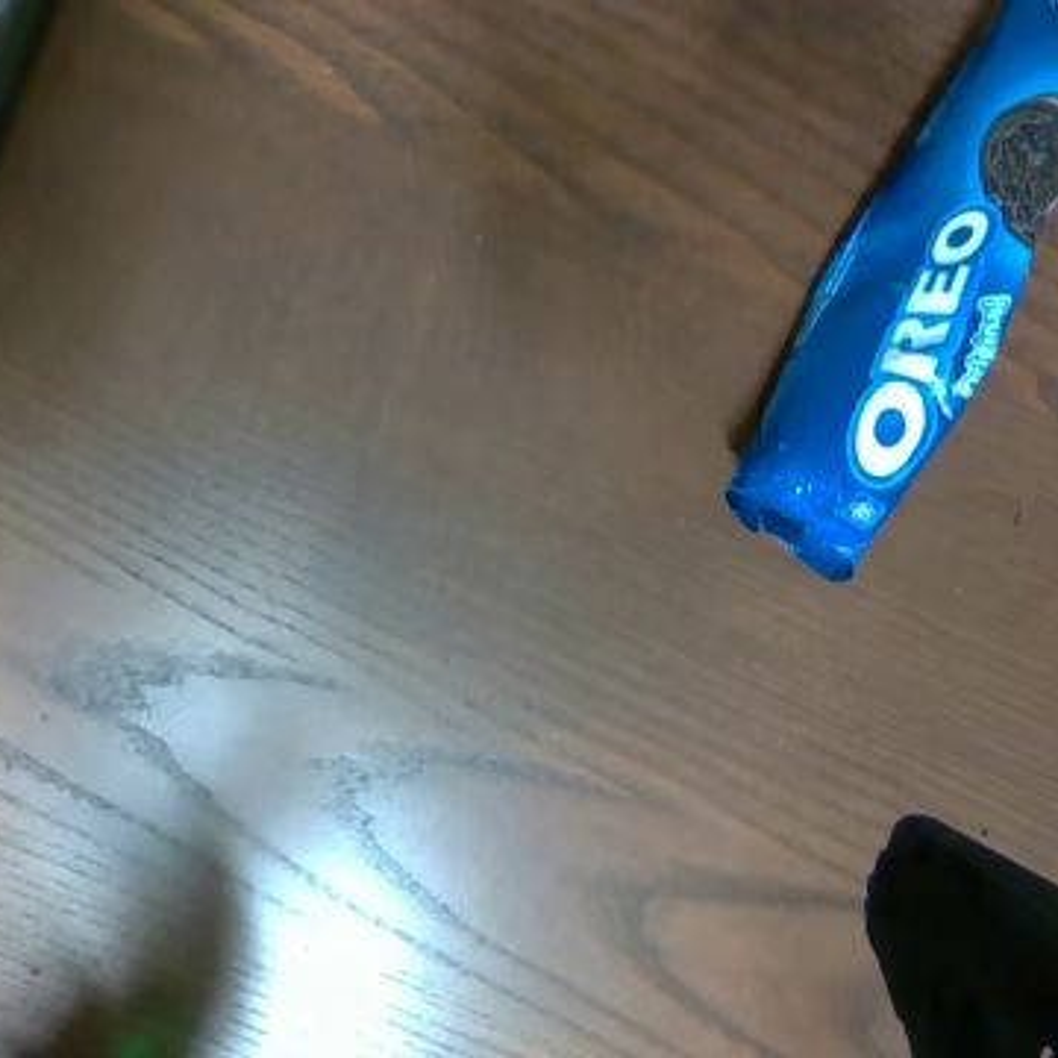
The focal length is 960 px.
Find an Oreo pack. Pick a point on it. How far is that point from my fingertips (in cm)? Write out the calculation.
Where the fingertips would meet: pixel (399, 869), depth ≈ 9.5 cm
Oreo pack: pixel (921, 283), depth ≈ 29.2 cm
Ahead = object depth - fingertip depth = 29.2 - 9.5 = 19.7 cm
Right of the fingertips ≈ 15.9 cm
Down from the fingertips ≈ -11.0 cm
Straight-line distance = √(ahead² + right² + down²) = √(19.7² + 15.9² + (-11.0)²) = 27.6 cm
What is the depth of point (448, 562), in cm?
33.5
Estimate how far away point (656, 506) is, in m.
0.333
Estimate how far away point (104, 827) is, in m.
0.349
